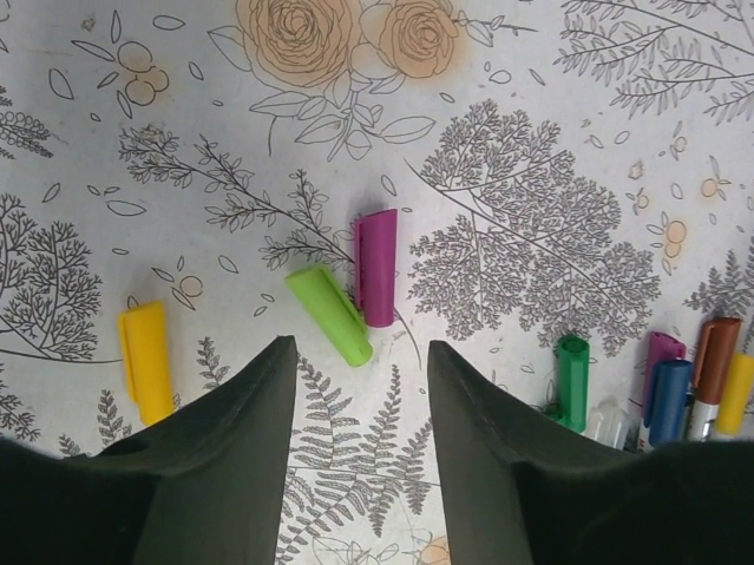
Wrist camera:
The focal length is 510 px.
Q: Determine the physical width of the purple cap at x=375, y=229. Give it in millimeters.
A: Looks like 14 millimeters.
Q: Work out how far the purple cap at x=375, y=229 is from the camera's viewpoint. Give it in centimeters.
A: Estimated at 17.3 centimeters.
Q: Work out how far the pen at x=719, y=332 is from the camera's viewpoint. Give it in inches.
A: Somewhere near 9.1 inches.
